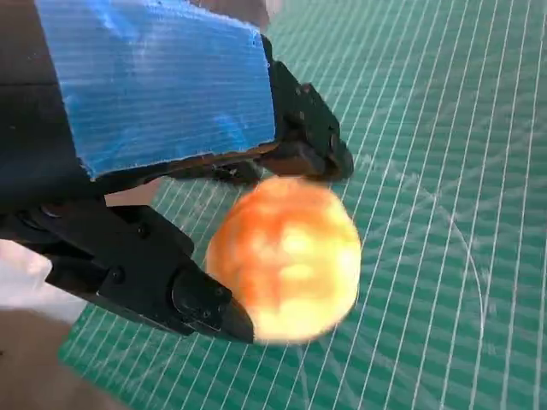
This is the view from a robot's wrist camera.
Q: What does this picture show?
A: A black gripper with tape on it is at a rounded orange and yellow object above a green mat marked with white lines.
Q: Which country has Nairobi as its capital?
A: Nairobi is the capital of Kenya.
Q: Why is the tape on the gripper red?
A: It isn't red; the tape is blue.
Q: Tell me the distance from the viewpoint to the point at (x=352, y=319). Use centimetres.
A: 15.7 centimeters
